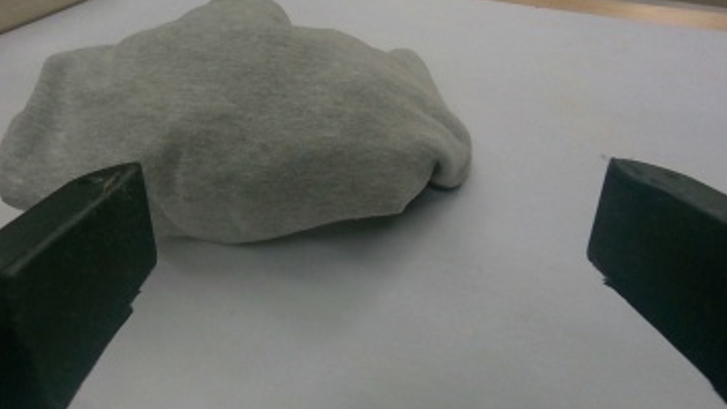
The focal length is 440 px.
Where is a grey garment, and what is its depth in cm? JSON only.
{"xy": [290, 131], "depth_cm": 15.8}
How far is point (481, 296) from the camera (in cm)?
18.3
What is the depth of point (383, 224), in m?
0.22
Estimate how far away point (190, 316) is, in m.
0.18
